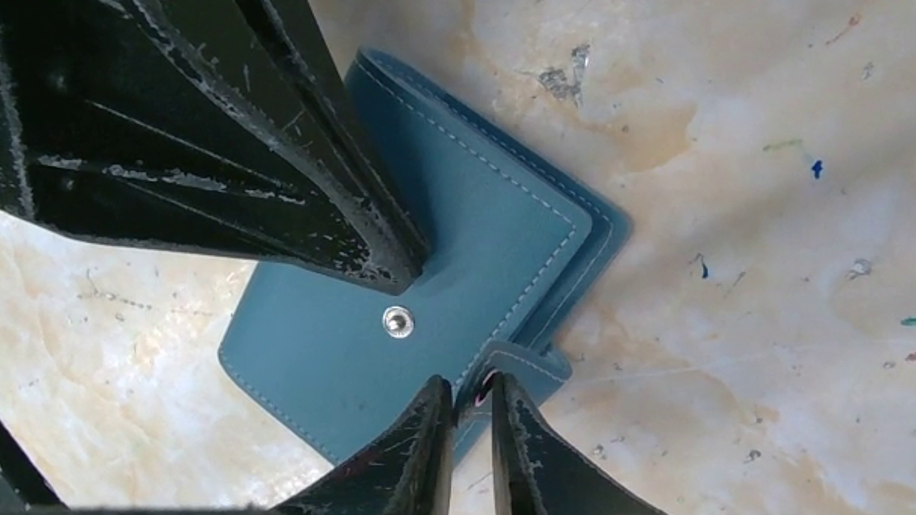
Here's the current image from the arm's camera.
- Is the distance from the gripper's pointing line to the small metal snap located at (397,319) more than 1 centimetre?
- Yes.
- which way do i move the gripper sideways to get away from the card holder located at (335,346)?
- Right.
